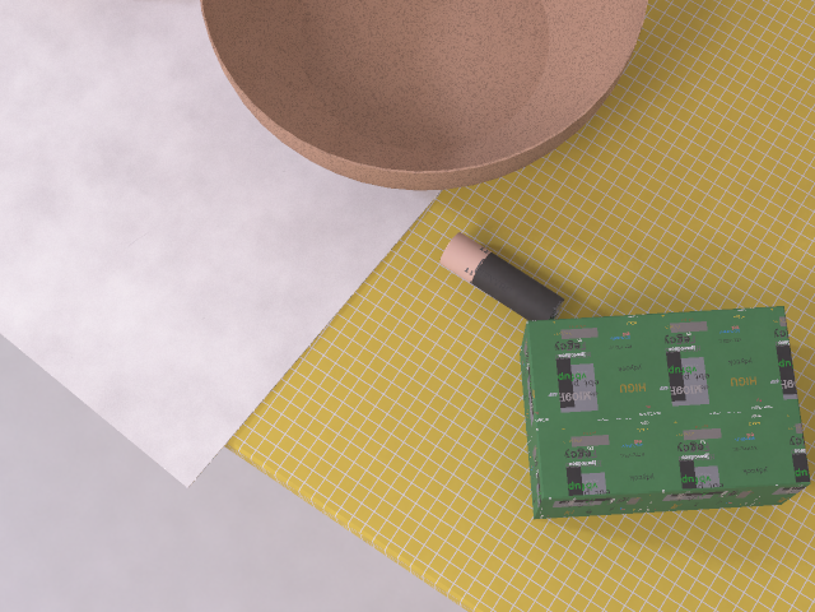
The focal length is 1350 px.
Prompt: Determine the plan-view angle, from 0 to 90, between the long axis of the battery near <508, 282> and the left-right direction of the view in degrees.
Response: 35

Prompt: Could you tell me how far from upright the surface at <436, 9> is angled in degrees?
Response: 90

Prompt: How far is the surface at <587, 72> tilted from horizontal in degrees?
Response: 43

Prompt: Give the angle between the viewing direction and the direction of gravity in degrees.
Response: 18

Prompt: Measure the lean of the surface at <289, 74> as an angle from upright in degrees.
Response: 56

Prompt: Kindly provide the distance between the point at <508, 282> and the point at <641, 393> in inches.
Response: 4

